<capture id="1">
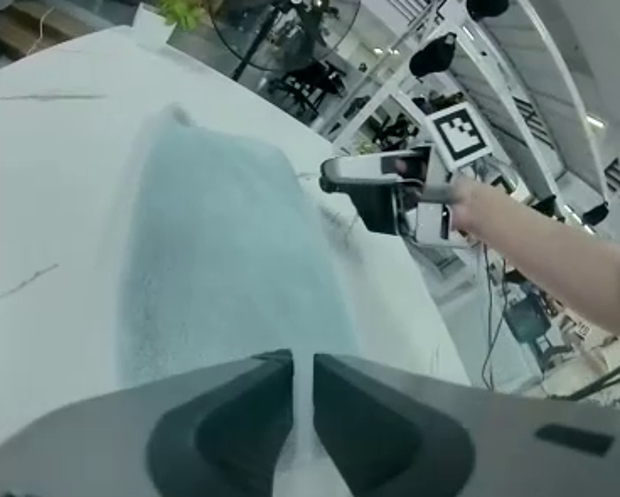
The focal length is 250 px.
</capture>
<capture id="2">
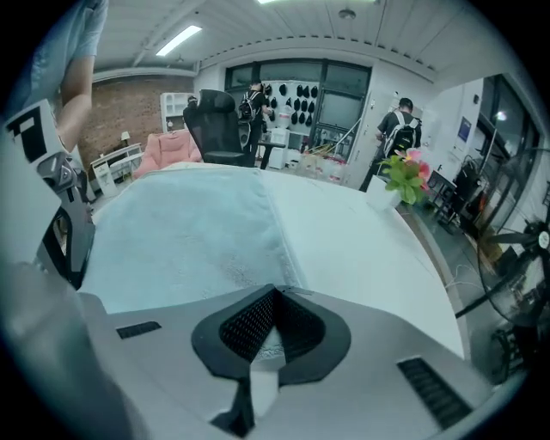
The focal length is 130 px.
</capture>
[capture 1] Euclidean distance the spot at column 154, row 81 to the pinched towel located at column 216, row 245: 297 mm.
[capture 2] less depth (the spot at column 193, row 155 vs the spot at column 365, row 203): The spot at column 365, row 203.
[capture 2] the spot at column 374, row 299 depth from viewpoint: 111 mm.
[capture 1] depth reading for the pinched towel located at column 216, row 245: 205 mm.
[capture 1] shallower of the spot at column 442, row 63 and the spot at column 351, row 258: The spot at column 351, row 258.
